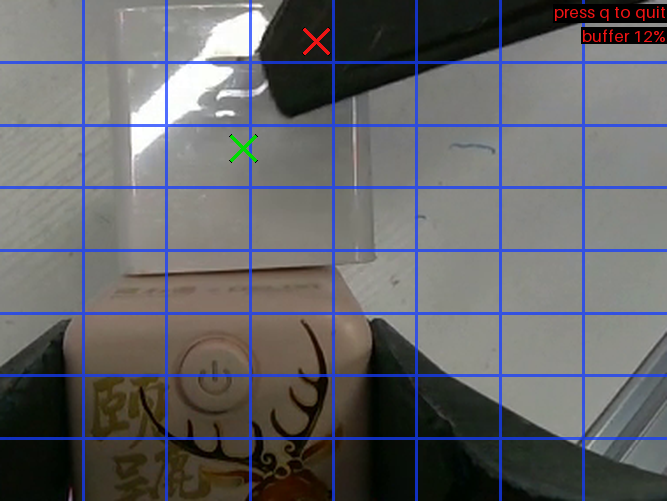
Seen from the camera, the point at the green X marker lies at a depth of 14 centimeters.
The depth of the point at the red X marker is 11 centimeters.
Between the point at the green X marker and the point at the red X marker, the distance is 3 centimeters.
